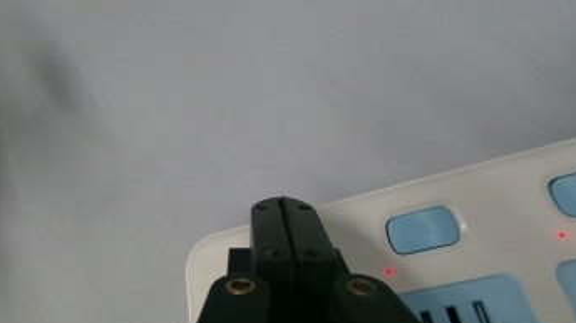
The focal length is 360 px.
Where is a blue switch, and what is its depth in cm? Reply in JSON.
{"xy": [422, 228], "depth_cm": 10.0}
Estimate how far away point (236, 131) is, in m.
0.17
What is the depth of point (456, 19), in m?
0.15
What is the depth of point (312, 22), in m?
0.18
